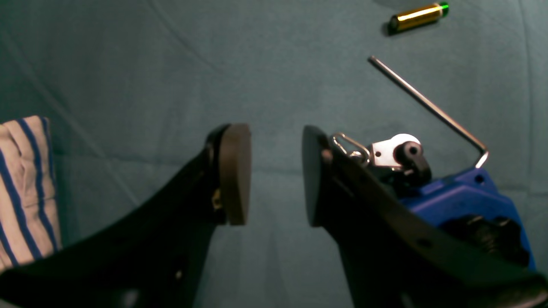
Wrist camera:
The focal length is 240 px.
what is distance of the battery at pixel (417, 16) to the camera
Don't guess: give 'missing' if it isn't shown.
Around 20.8 cm.
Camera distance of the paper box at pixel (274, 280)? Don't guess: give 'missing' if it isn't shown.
missing
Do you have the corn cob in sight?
No
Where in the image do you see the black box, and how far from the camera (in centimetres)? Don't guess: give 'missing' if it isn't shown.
missing
